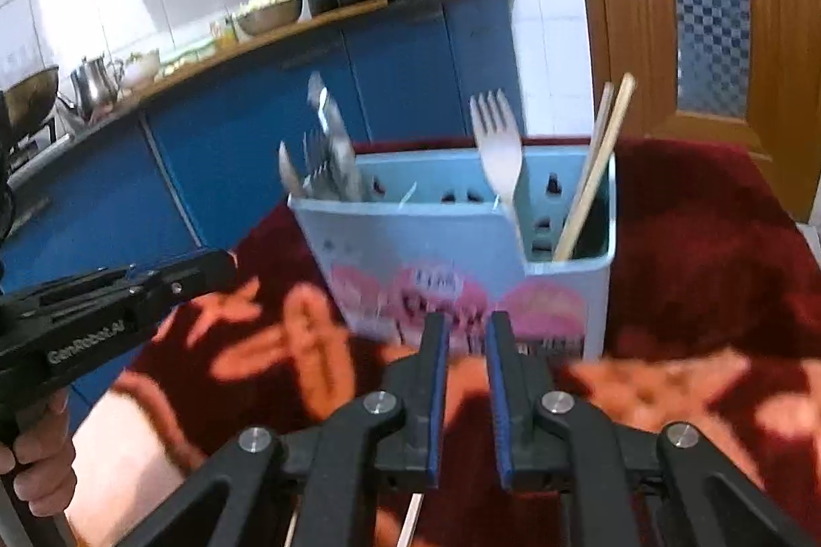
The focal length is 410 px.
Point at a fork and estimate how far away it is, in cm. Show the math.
Position in the image: (497, 138)
Edges: (481, 165), (521, 154)
Apparent size = sqrt((521 - 481)^2 + (165 - 154)^2) = 41 px
True size ≈ 2.5 cm
Depth = focal length * true size / apparent size = 410 * 2.5 / 41 = 25.0 cm
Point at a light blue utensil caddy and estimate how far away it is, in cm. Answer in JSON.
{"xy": [408, 256], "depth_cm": 22.2}
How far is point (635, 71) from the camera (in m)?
1.242
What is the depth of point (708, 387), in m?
0.191
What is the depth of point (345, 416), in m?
0.073
